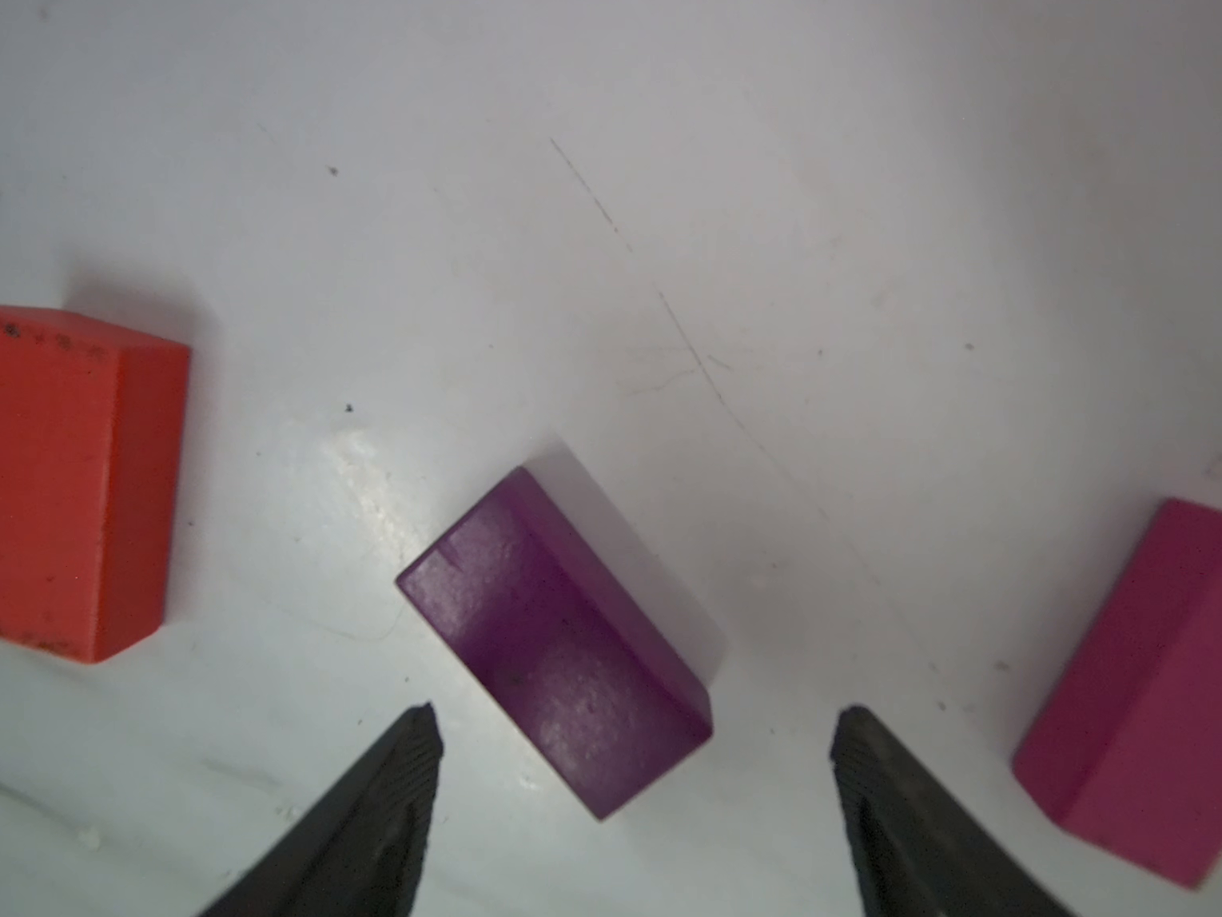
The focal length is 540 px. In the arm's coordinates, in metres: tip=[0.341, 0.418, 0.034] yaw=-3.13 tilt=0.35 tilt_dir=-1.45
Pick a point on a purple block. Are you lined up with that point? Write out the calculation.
Purple block: pixel (548, 635)
Spot straight below the gripper: (636, 733)
Gap right in the picture ≈ -0.017 m
Gap up in the picture ≈ 0.016 m
Picture right, in the arm's axes = (cos(yaw), sin(yaw)) = (cos(-3.13), sin(-3.13)) = (-1.000, -0.012)
Picture up, in the arm's axes = (-sin(yaw), cos(yaw)) = (0.012, -1.000)
Move = gap right × picture right + gap up × picture up = -0.017 × (-1.000, -0.012) + 0.016 × (0.012, -1.000) = (0.017, -0.016) m
New position = tip + move = (0.341, 0.418) + (0.017, -0.016) = (0.358, 0.402) m
Length of the move = √(0.017² + (-0.016)²) = 0.023 m
Lined up (within 0.02 m)? 0.023 ≥ 0.02, so no
